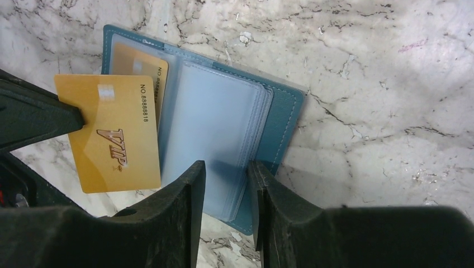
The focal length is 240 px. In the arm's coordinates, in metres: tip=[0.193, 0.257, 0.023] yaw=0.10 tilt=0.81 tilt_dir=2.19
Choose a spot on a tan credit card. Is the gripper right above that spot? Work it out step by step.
Tan credit card: pixel (114, 144)
Spot straight below the gripper: (230, 164)
Error right in the image: about -0.073 m
Error up in the image: about 0.009 m
Image right, in the arm's axes = (cos(yaw), sin(yaw)) = (cos(0.10), sin(0.10)) = (0.995, 0.100)
Image up, in the arm's axes = (-sin(yaw), cos(yaw)) = (-0.100, 0.995)
Move = error right * image right + error up * image up = -0.073 * (0.995, 0.100) + 0.009 * (-0.100, 0.995) = (-0.074, 0.002) m
Target = tip + move = (0.193, 0.257) + (-0.074, 0.002) = (0.119, 0.259) m
Distance to move = sqrt((-0.074)^2 + 0.002^2) = 0.074 m
Lined up (within 0.02 m)? 0.074 >= 0.02, so no
